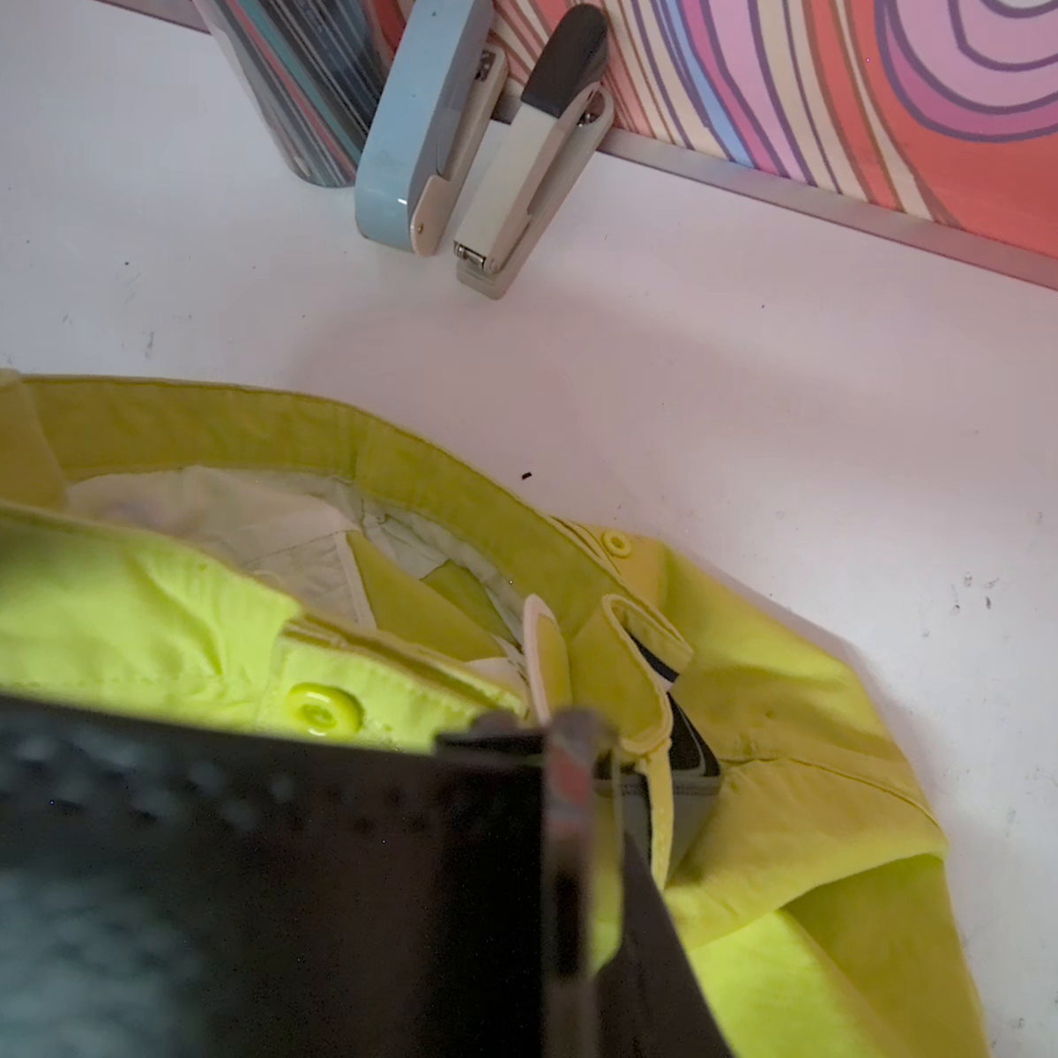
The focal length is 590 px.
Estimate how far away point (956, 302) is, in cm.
36.4
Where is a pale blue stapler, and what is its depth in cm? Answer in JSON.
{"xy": [443, 90], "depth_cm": 33.3}
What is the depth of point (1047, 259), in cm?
37.5
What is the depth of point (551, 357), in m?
0.362
